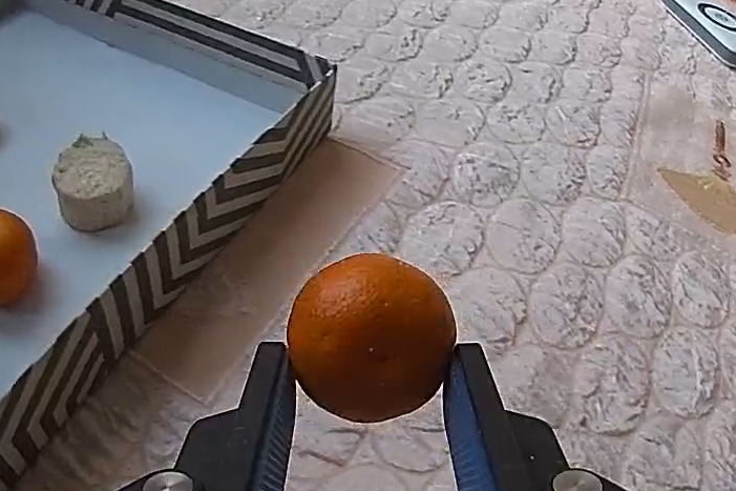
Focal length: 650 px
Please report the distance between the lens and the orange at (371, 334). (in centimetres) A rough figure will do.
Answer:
11 cm.
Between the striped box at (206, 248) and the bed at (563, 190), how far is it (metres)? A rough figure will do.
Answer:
0.16 m.
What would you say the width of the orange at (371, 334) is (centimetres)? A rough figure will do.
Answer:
3 cm.
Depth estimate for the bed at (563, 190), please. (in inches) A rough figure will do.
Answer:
11 in.
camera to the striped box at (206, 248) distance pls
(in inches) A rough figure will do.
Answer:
9 in.
